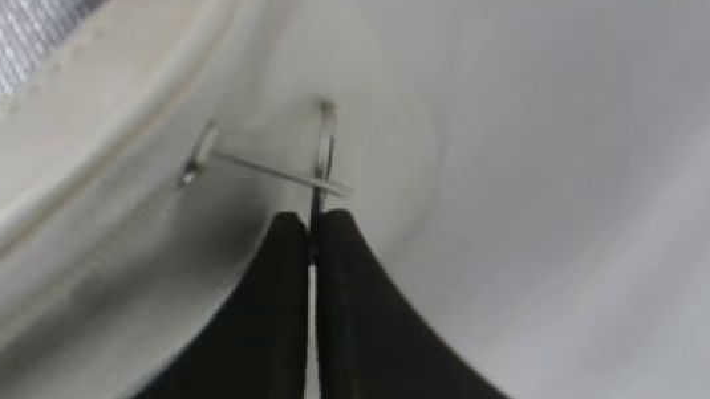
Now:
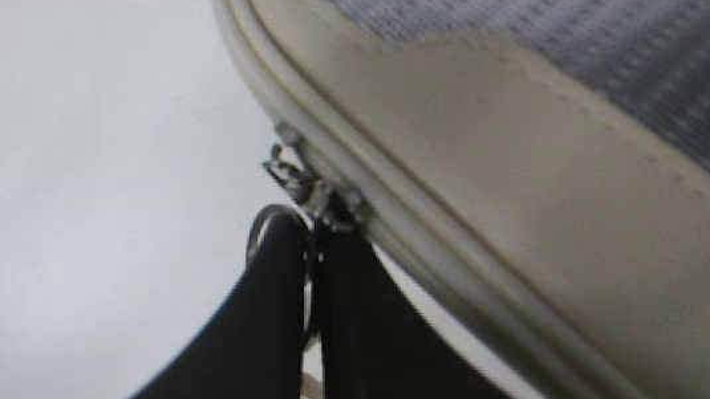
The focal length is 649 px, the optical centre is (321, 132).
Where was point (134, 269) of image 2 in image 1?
out of view
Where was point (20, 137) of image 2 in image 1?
out of view
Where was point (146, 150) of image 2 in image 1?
out of view
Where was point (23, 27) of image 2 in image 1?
out of view
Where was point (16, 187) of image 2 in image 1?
out of view
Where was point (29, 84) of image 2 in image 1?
out of view
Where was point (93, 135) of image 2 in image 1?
out of view
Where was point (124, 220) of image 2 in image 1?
out of view
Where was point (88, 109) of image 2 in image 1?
out of view
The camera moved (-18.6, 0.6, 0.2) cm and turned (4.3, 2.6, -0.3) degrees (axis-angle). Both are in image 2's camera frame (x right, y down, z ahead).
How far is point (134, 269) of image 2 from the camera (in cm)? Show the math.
Same point in image 1: out of view, so can't triangulate
Estimated depth ≈ 24.1 cm
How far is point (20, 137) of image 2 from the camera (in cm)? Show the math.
Same point in image 1: out of view, so can't triangulate
Estimated depth ≈ 28.0 cm
